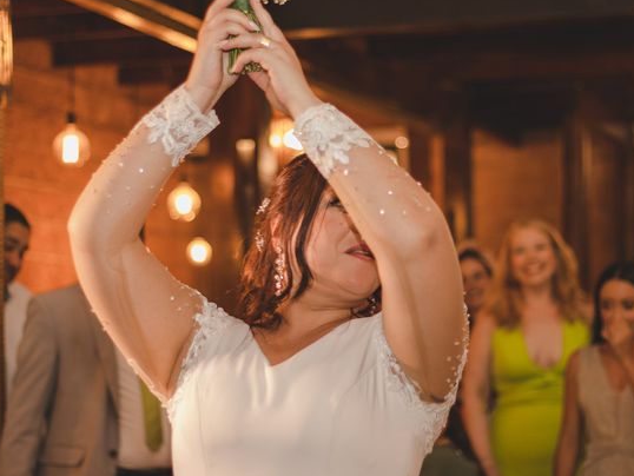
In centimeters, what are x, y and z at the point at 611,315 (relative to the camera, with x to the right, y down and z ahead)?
(110, 29, 496)

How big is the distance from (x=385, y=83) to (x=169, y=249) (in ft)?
6.54

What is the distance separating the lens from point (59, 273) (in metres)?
6.01

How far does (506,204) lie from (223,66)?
11.1 m

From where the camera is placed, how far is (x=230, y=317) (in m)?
2.09

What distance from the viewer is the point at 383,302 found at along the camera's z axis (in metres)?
1.87

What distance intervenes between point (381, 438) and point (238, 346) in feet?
0.90

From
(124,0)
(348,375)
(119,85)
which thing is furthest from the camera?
(119,85)

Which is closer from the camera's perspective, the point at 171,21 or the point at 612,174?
the point at 171,21

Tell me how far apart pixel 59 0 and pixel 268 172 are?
78.9 inches

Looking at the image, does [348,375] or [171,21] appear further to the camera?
[171,21]

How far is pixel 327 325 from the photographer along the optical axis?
2.04 m

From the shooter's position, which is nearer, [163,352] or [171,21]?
[163,352]

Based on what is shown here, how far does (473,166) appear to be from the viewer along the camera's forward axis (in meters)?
11.9

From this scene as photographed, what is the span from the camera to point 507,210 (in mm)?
12876

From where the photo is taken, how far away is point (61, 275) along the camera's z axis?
5986 millimetres

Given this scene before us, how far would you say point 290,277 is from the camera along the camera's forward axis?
2.07 metres

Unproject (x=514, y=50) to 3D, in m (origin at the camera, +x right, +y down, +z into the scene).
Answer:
(1.36, -1.29, 9.09)

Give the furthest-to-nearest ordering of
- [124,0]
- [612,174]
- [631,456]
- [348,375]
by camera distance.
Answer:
[612,174]
[124,0]
[631,456]
[348,375]

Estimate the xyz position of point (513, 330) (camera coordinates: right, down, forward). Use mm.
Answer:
(807, 381, 5448)

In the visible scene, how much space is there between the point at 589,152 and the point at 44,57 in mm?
4730

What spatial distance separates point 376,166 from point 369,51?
23.9 feet

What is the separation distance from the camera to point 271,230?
2.12 m
